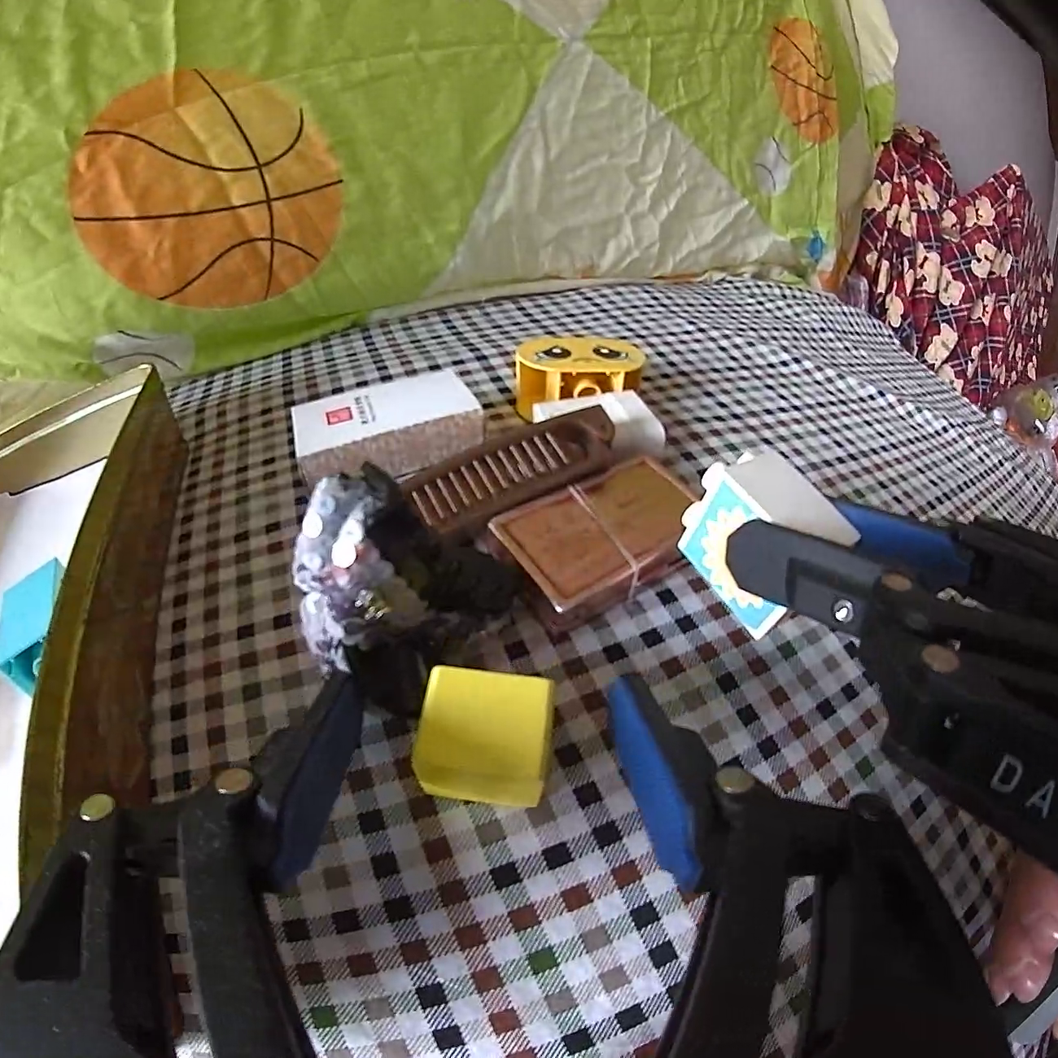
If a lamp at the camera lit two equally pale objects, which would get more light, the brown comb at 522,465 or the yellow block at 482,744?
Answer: the yellow block
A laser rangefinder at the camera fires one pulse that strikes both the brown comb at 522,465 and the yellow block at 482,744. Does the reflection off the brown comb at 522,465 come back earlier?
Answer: no
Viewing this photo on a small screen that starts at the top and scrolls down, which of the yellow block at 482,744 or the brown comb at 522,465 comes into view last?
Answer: the yellow block
